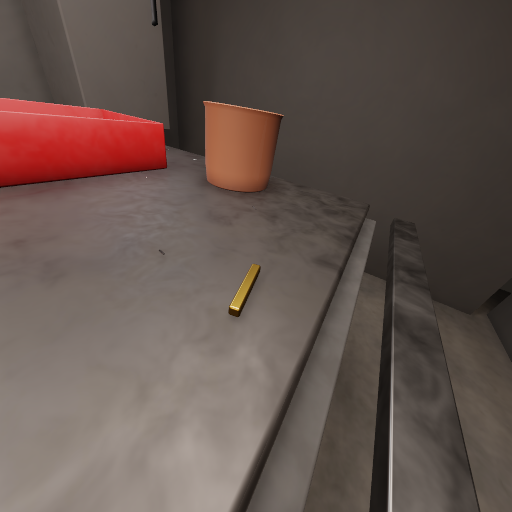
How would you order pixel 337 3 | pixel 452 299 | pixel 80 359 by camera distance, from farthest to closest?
pixel 452 299, pixel 337 3, pixel 80 359

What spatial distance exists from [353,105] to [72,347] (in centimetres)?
172.6

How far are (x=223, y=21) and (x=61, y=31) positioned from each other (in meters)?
1.11

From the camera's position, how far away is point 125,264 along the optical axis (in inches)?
10.73

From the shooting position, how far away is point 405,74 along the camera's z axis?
1.14m

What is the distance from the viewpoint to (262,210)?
1.654 ft

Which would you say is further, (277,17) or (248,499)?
(277,17)

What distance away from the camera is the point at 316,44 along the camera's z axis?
1.28 metres

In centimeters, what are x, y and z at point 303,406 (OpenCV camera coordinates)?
(4.9, 15.4, 20.9)

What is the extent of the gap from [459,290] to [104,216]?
2.03 m

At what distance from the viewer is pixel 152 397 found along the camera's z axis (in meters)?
0.15

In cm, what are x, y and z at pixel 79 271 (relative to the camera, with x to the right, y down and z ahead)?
(-21.7, 1.9, 25.0)

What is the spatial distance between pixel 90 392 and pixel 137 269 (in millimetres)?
147

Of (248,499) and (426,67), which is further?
(426,67)

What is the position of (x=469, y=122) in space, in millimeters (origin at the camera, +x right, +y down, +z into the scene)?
(1141, -714, 1091)

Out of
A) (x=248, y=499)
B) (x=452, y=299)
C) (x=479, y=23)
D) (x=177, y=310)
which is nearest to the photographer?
(x=248, y=499)

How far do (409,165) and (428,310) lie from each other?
4.513ft

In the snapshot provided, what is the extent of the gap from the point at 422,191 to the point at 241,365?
5.385ft

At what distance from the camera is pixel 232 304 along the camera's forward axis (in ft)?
0.73

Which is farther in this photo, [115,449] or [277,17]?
[277,17]

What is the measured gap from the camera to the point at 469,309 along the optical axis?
4.741 feet

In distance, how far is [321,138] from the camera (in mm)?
1475

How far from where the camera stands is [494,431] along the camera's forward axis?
85.7 cm
